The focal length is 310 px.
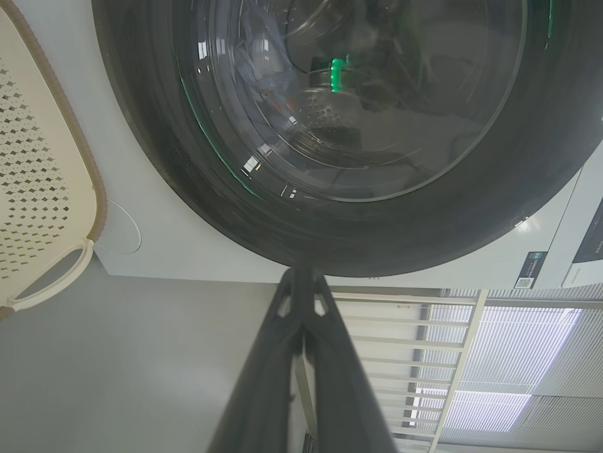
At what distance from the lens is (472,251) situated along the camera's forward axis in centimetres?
34.6

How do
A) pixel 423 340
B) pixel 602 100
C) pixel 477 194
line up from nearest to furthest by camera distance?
pixel 602 100 < pixel 477 194 < pixel 423 340

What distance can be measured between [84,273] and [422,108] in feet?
1.811

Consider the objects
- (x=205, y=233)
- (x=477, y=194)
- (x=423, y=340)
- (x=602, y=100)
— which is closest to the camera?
(x=602, y=100)

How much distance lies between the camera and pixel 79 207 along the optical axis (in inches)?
15.48

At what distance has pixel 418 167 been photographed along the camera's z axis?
34.3 cm

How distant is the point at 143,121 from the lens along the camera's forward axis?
12.69 inches

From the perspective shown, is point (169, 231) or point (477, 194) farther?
point (169, 231)

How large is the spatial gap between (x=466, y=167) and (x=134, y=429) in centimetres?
73.1

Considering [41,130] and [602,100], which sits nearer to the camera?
[602,100]

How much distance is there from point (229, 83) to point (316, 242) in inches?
8.31

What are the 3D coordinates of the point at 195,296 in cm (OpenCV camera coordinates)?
(-28.0, 18.6, 83.0)

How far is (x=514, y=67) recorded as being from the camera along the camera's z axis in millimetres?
269

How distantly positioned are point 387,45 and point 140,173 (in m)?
0.336

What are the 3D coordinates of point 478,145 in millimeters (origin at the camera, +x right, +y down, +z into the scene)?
(185, -85, 313)

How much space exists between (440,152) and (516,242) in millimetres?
143

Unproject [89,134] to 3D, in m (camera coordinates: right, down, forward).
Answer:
(-0.261, -0.113, 0.378)

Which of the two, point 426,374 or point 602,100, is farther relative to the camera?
point 426,374

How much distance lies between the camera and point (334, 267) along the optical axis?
0.389m

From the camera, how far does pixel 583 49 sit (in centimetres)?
23.0

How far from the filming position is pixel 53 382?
44.8 cm

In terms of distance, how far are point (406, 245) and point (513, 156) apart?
0.142 meters

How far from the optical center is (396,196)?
35.4 cm
